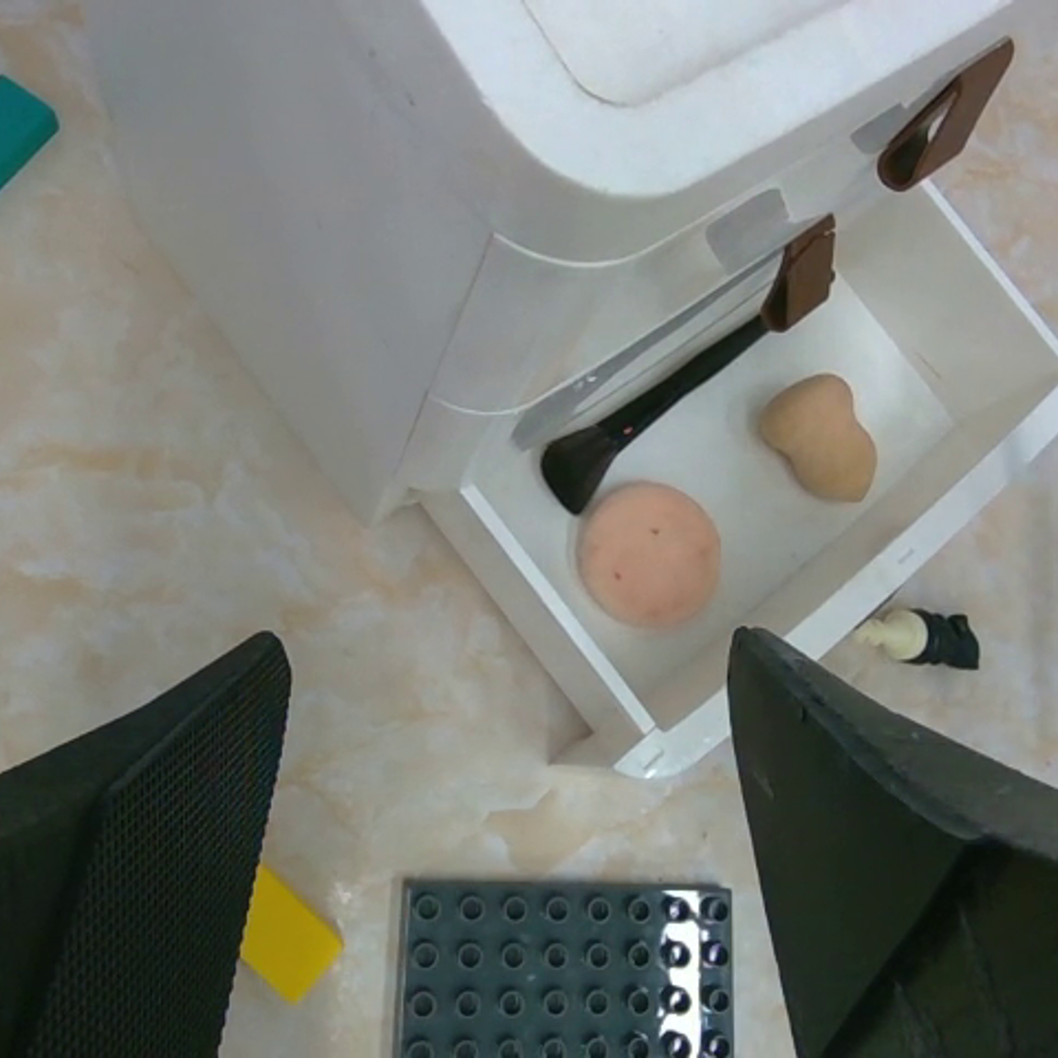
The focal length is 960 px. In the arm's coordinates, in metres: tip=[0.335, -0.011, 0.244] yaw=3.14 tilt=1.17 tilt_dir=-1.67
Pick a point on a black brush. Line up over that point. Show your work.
Black brush: pixel (578, 457)
Where the gripper would land: (377, 746)
Offset right in the image ≈ 0.073 m
Offset up in the image ≈ 0.112 m
Image right, in the arm's axes = (cos(yaw), sin(yaw)) = (cos(3.14), sin(3.14)) = (-1.000, 0.002)
Image up, in the arm's axes = (-sin(yaw), cos(yaw)) = (-0.002, -1.000)
Move = offset right × image right + offset up × image up = 0.073 × (-1.000, 0.002) + 0.112 × (-0.002, -1.000) = (-0.073, -0.112) m
Target = tip + move = (0.335, -0.011) + (-0.073, -0.112) = (0.262, -0.123) m
Length of the move = √((-0.073)² + (-0.112)²) = 0.134 m
Lined up before moving (within 0.02 m)? 0.134 ≥ 0.02, so no
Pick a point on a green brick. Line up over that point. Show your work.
Green brick: pixel (1, 131)
Where the gripper would land: (377, 746)
Offset right in the image ≈ -0.158 m
Offset up in the image ≈ 0.229 m
Image right, in the arm's axes = (cos(yaw), sin(yaw)) = (cos(3.14), sin(3.14)) = (-1.000, 0.002)
Image up, in the arm's axes = (-sin(yaw), cos(yaw)) = (-0.002, -1.000)
Move = offset right × image right + offset up × image up = -0.158 × (-1.000, 0.002) + 0.229 × (-0.002, -1.000) = (0.158, -0.229) m
Target = tip + move = (0.335, -0.011) + (0.158, -0.229) = (0.493, -0.240) m
Length of the move = √(0.158² + (-0.229)²) = 0.278 m
Lined up before moving (within 0.02 m)? 0.278 ≥ 0.02, so no
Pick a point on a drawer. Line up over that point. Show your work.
Drawer: pixel (968, 384)
Where the gripper would land: (377, 746)
Offset right in the image ≈ 0.254 m
Offset up in the image ≈ 0.160 m
Image right, in the arm's axes = (cos(yaw), sin(yaw)) = (cos(3.14), sin(3.14)) = (-1.000, 0.002)
Image up, in the arm's axes = (-sin(yaw), cos(yaw)) = (-0.002, -1.000)
Move = offset right × image right + offset up × image up = 0.254 × (-1.000, 0.002) + 0.160 × (-0.002, -1.000) = (-0.254, -0.159) m
Target = tip + move = (0.335, -0.011) + (-0.254, -0.159) = (0.081, -0.170) m
Length of the move = √((-0.254)² + (-0.159)²) = 0.300 m
Lined up before moving (within 0.02 m)? 0.300 ≥ 0.02, so no
